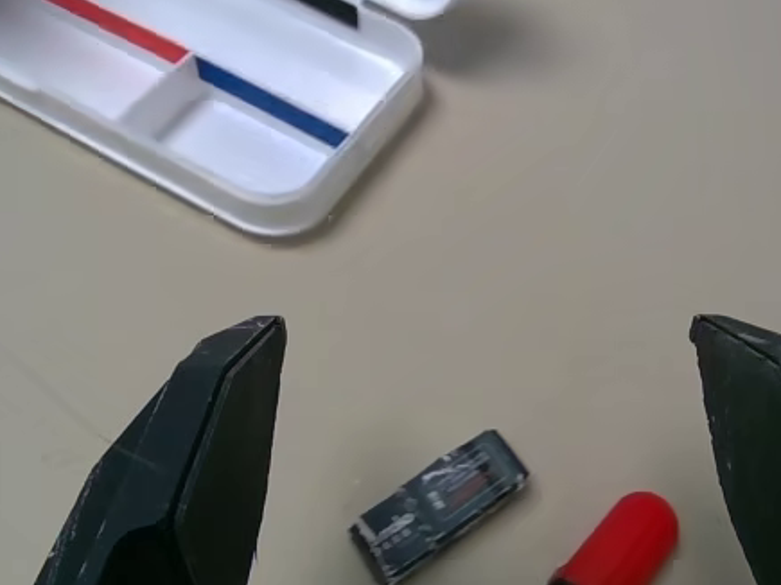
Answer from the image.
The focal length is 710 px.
true length of the tiny dark grey block: 1.7 inches
direct distance the red marker–the tiny dark grey block: 1.7 inches
required jaw opening for the tiny dark grey block: 0.7 inches
lens-to-red marker distance: 6.5 inches
